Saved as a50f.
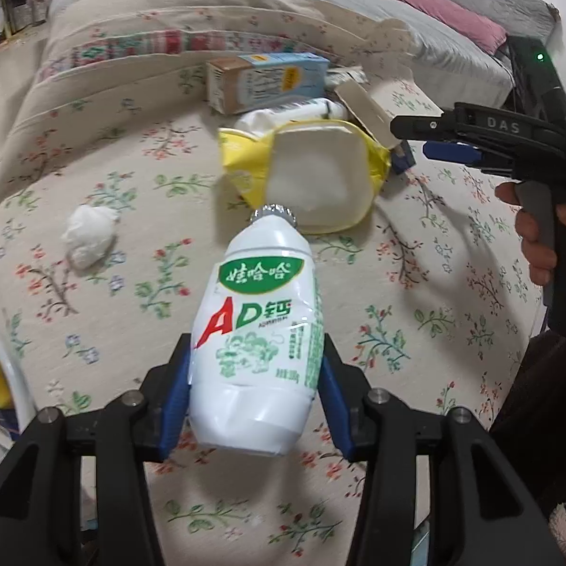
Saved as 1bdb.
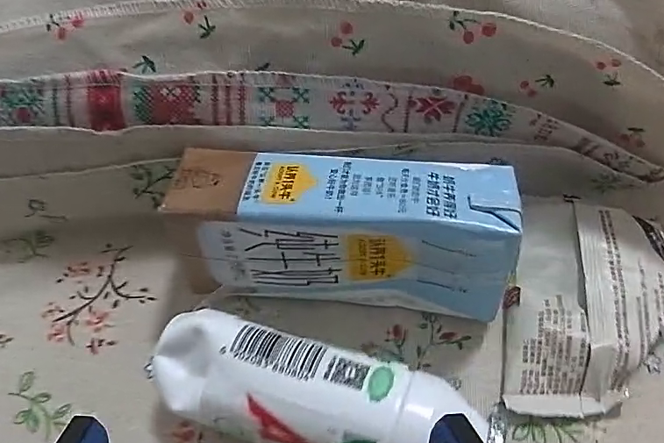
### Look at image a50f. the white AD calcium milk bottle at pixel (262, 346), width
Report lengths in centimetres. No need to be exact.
5 centimetres

